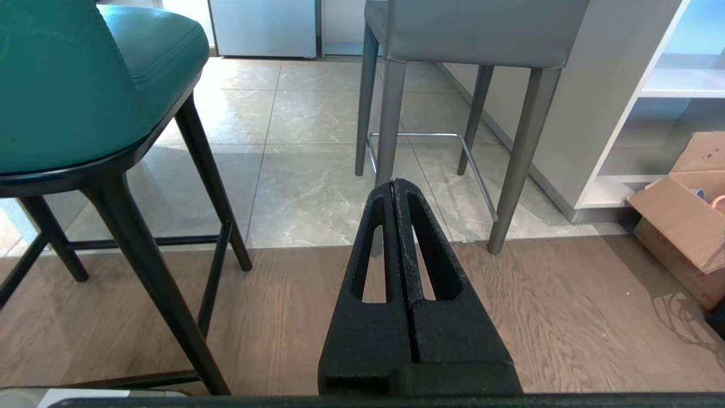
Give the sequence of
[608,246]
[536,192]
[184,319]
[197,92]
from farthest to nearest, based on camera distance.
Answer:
[197,92] → [536,192] → [608,246] → [184,319]

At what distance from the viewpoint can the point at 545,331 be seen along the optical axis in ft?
2.883

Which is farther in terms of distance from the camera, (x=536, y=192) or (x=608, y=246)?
(x=536, y=192)

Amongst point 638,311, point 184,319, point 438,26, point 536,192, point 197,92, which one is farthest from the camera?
point 197,92

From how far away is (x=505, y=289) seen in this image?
0.970 m

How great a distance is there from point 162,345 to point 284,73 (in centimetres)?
173.8

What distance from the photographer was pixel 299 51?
2346 millimetres

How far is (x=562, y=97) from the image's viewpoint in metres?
1.135

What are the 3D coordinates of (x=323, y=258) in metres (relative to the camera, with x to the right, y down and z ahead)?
(-0.114, 0.152, 1.020)

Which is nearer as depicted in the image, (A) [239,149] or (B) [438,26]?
(B) [438,26]

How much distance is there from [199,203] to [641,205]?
134.7 cm

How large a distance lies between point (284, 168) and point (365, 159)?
12.20 inches

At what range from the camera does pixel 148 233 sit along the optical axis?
0.474 metres

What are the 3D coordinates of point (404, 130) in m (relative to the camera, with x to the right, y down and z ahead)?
(0.189, -0.343, 1.674)

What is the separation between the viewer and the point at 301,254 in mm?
1031

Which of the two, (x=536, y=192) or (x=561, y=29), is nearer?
(x=561, y=29)

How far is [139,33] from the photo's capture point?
18.48 inches

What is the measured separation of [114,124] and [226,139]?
1.209 meters

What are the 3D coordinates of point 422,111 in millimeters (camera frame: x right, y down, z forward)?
(298, -467, 1832)

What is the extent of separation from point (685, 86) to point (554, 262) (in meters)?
0.556

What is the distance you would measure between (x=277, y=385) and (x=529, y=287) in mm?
688

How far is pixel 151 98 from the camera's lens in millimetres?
400

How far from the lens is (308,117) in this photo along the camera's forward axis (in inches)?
67.62
